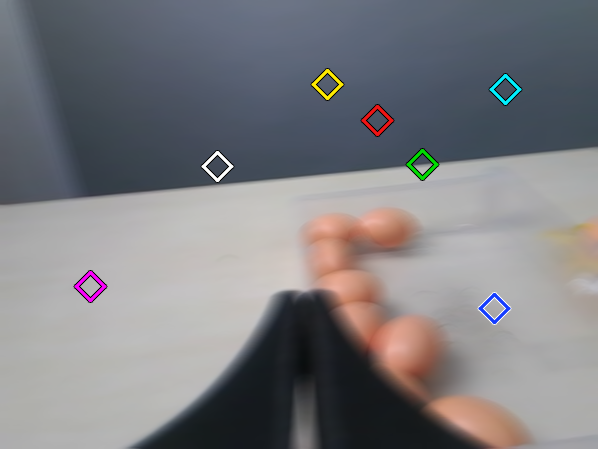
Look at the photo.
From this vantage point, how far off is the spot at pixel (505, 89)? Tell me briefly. Its depth is about 955 millimeters.
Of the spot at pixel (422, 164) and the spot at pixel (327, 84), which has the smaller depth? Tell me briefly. That would be the spot at pixel (327, 84).
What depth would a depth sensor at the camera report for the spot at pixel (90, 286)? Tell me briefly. Looks like 480 millimeters.
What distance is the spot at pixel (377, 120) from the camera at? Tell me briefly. The depth is 949 millimeters.
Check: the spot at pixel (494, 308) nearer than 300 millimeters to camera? No
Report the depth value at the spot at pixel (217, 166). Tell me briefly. Depth: 955 millimeters.
